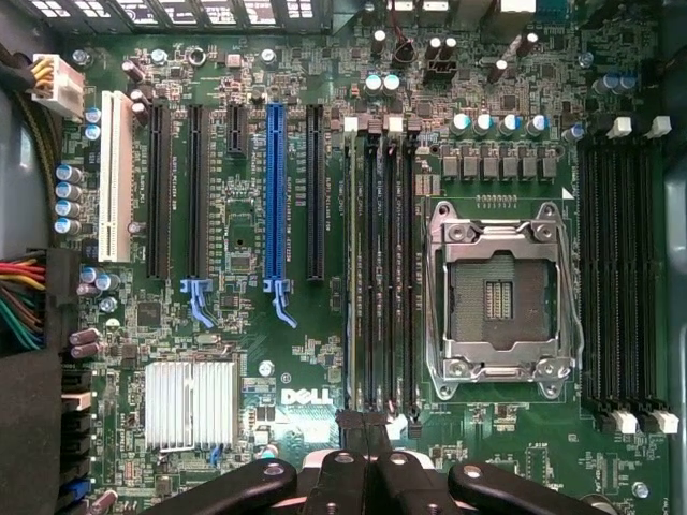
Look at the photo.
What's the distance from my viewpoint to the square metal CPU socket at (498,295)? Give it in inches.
It's roughly 8.7 inches from the lens.
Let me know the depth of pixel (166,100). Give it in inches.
Roughly 8.9 inches from the viewpoint.
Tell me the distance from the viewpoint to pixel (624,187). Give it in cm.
Approximately 22.2 centimeters.
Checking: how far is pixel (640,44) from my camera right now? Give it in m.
About 0.230 meters.
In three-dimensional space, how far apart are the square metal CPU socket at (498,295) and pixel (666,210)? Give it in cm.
Approximately 10.4 centimeters.
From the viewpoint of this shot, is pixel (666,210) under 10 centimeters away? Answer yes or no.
No.
